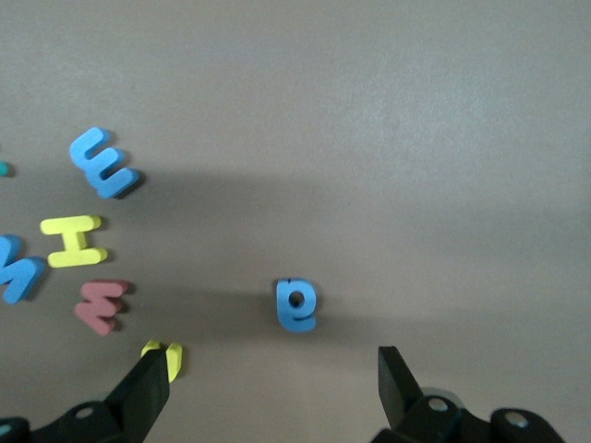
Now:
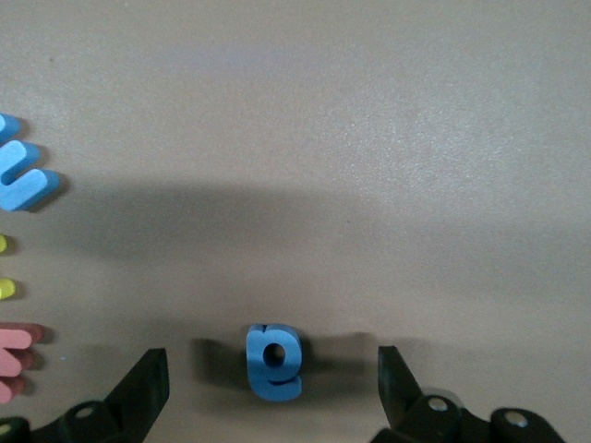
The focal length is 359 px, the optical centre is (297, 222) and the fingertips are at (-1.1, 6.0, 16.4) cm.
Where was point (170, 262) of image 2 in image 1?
[218, 234]
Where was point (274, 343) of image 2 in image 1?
[296, 291]
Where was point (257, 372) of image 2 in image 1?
[284, 312]
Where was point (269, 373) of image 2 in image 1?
[292, 312]
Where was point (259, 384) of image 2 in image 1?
[285, 320]
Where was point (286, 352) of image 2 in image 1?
[305, 297]
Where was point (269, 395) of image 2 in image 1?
[292, 328]
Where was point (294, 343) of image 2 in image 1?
[311, 292]
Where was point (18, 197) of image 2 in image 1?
[112, 188]
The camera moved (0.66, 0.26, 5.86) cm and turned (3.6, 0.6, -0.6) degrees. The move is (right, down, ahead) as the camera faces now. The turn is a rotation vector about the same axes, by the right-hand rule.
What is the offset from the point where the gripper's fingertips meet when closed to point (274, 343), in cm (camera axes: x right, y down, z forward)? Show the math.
Match in image 1: (296, 291)
Lens distortion: small
Corrected for the turn = (296, 291) rotated by (-3.6, -0.6, 0.6) degrees = (291, 315)
Parallax in y = 315 - 343 = -28 px
Pixels from centre = 315 - 222 = 93 px
Depth = (focal length · move down - pixels from centre · move ahead) / parallax = (359 · 0.26 - 93 · 5.86) / (-28) = (93.34 - 544.98) / (-28) = -451.64 / (-28) = 16.1 cm
Right of the camera = (x - centre x) · depth / focal length = (274 - 297) · 16.1 / 359 = -1.0 cm
Down from the camera = (y - centre y) · depth / focal length = (343 - 222) · 16.1 / 359 = 5.4 cm
From the fingertips = (right, down, depth) - fingertips = (-1.0, 5.4, 16.1) - (-1.1, 6.0, 16.4) = (0.1, -0.6, -0.3) cm
Between the fingers? yes
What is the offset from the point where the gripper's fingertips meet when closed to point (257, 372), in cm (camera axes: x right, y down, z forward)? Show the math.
Match in image 1: (284, 312)
Lens distortion: small
Corrected for the turn = (284, 312) rotated by (-3.6, -0.6, 0.6) degrees = (279, 336)
Parallax in y = 336 - 372 = -36 px
Pixels from centre = 336 - 222 = 114 px
Depth = (focal length · move down - pixels from centre · move ahead) / parallax = (359 · 0.26 - 114 · 5.86) / (-36) = (93.34 - 668.04) / (-36) = -574.7 / (-36) = 16.0 cm
Right of the camera = (x - centre x) · depth / focal length = (257 - 297) · 16.0 / 359 = -1.8 cm
Down from the camera = (y - centre y) · depth / focal length = (372 - 222) · 16.0 / 359 = 6.7 cm
From the fingertips = (right, down, depth) - fingertips = (-1.8, 6.7, 16.0) - (-1.1, 6.0, 16.4) = (-0.7, 0.7, -0.4) cm
Between the fingers? yes
